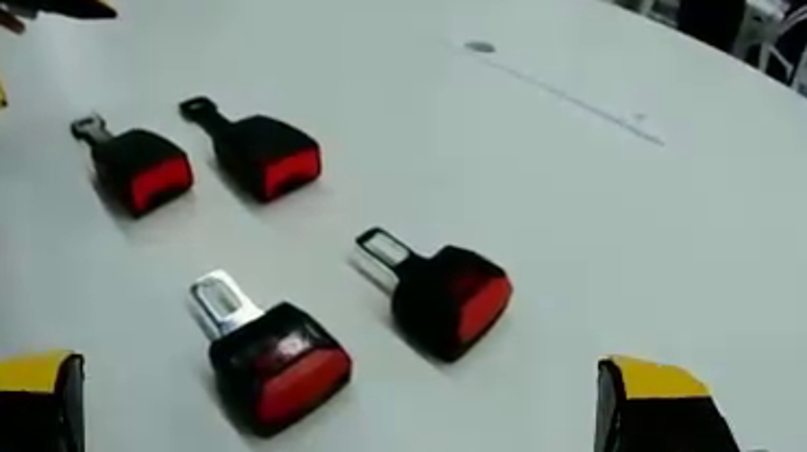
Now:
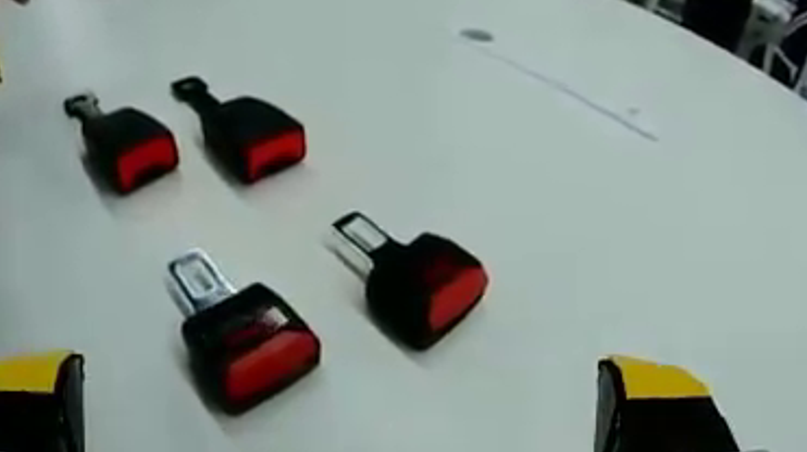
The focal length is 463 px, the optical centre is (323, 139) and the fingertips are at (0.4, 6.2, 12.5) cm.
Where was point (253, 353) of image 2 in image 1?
[285, 374]
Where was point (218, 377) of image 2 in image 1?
[249, 400]
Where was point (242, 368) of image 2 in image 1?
[274, 390]
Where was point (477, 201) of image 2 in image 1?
[492, 211]
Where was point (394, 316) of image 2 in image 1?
[422, 329]
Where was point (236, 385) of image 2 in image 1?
[267, 408]
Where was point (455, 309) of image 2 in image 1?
[482, 320]
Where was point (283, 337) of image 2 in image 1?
[315, 356]
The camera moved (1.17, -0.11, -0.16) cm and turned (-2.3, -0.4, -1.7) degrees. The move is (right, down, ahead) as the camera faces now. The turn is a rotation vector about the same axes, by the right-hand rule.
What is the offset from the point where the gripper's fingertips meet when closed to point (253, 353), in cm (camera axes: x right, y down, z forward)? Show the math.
In image 1: (285, 374)
Lens distortion: large, but it has little effect on this depth
Without the rotation = (285, 374) rotated by (2.3, 0.4, 1.7) degrees = (282, 350)
Parallax in x = 282 - 253 = 29 px
Pixels from centre = 282 - 323 = -41 px
Depth = (focal length × move right - pixels from centre × move ahead) / parallax = (463 × 1.17 - (-41) × (-0.16)) / 29 = (541.71 - 6.56) / 29 = 535.15 / 29 = 18.5 cm
Right of the camera ≈ -3.0 cm
Down from the camera ≈ 9.4 cm
From the fingertips = (right, down, depth) - fingertips = (-3.0, 9.4, 18.5) - (0.4, 6.2, 12.5) = (-3.4, 3.2, 6.0) cm
Would the fingertips close on that exact spot? no
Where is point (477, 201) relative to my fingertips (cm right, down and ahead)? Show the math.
In image 1: (492, 211)
Lens distortion: too large to triangulate
Depth ≈ 30.4 cm
Right of the camera ≈ 10.6 cm
Down from the camera ≈ 4.2 cm
From the fingertips = (right, down, depth) - fingertips = (10.6, 4.2, 30.4) - (0.4, 6.2, 12.5) = (10.2, -2.0, 17.9) cm
Would the fingertips close on that exact spot? no
